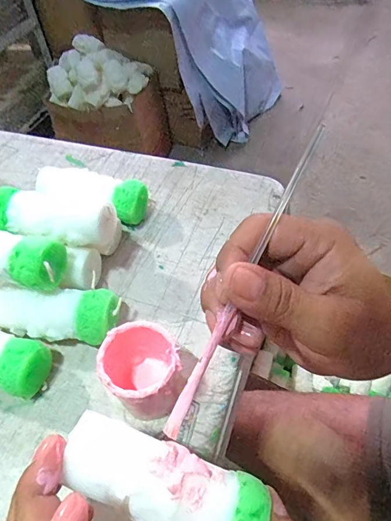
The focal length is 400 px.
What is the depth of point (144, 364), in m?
0.25
